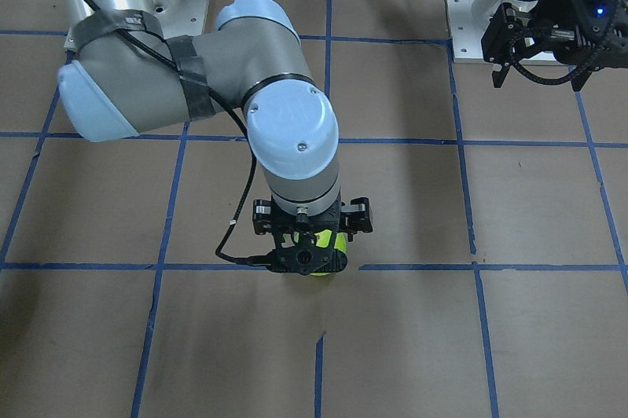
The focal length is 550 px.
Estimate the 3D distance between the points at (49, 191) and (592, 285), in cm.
88.9
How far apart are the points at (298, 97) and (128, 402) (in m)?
0.531
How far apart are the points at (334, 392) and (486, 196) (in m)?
0.403
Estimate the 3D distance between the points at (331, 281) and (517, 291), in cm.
28.8
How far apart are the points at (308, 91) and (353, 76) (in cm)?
58.7
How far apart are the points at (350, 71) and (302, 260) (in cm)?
55.7
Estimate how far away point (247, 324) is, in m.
0.801
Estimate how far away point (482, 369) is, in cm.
79.0
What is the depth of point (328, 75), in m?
1.038
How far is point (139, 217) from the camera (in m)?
0.880
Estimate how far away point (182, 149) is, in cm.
94.8
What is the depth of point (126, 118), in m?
0.494
